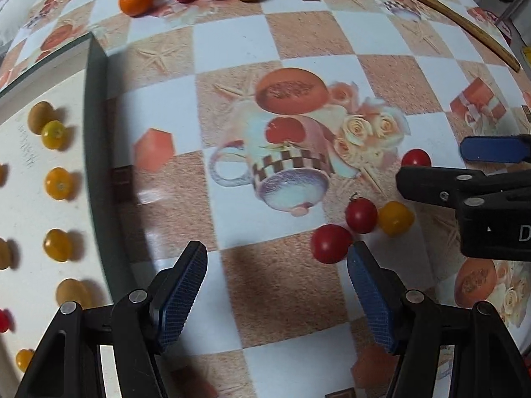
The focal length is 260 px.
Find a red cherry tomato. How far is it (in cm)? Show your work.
Pixel: (331, 240)
Endpoints: (320, 261), (338, 225)
Size in pixels = √((338 - 320)² + (261 - 225)²) = 40 px
Real size ≈ 2.2 cm
Depth = focal length × real size / size in pixels = 260 × 2.2 / 40 = 14.3 cm
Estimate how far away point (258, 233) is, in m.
0.148
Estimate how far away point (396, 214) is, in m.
0.139
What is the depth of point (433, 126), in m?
0.179
